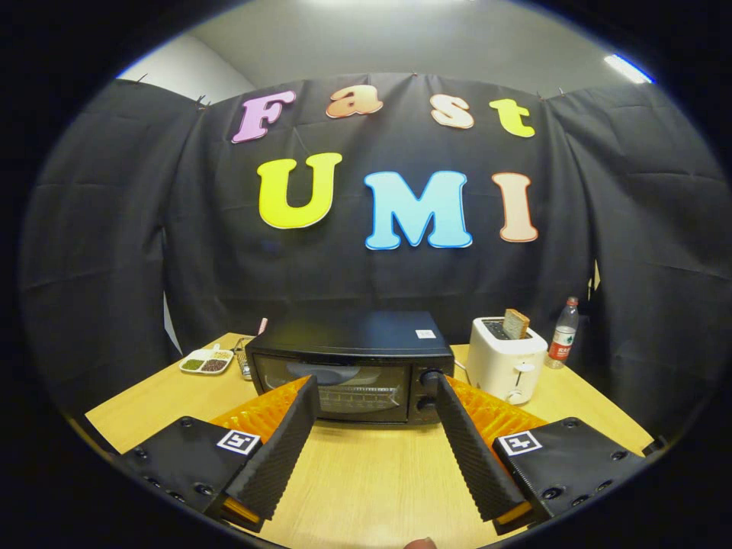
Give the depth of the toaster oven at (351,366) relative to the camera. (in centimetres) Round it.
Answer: 33
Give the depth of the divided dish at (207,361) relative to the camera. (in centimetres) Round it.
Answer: 50
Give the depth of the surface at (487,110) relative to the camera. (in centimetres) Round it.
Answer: 72
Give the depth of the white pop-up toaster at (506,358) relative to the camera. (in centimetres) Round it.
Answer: 36
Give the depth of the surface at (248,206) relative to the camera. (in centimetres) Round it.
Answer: 83
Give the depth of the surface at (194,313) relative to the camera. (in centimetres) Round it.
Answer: 86
